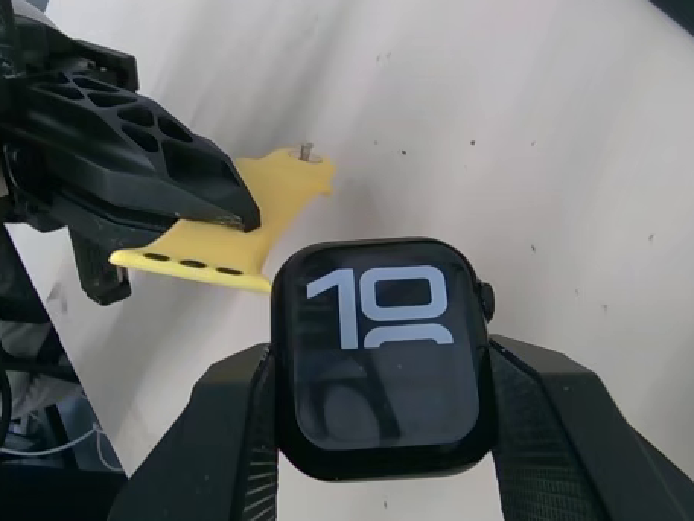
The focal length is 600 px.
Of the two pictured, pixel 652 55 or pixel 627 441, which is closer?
pixel 627 441

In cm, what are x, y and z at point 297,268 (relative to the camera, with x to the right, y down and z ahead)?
(-0.8, 0.2, 10.2)

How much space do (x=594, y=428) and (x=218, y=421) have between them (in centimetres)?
4.4

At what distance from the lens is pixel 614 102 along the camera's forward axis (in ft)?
0.547

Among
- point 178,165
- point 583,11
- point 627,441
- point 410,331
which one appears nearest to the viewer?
point 627,441

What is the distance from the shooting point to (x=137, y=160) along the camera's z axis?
0.429ft

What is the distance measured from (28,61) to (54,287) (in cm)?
29.8

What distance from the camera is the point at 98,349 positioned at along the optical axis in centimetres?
34.1

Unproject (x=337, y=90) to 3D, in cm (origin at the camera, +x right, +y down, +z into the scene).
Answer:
(-0.4, -6.9, 25.2)

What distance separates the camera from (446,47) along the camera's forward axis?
215 millimetres

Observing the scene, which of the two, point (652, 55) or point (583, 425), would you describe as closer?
point (583, 425)

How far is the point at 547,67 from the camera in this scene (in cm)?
18.4

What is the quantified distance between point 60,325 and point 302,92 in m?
0.239

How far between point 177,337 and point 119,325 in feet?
0.211

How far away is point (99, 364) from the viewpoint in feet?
1.094

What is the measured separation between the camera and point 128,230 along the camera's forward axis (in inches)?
5.56

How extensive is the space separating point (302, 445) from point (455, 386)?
0.025 m

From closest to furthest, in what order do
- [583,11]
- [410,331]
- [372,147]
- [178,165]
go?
[410,331] < [178,165] < [583,11] < [372,147]

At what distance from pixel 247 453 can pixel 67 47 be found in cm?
15.3

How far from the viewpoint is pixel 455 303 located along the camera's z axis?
98mm

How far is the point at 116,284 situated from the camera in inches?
8.40

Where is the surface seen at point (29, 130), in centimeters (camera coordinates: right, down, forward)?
(-7.8, -3.2, 14.5)

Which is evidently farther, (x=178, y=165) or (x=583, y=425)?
(x=178, y=165)
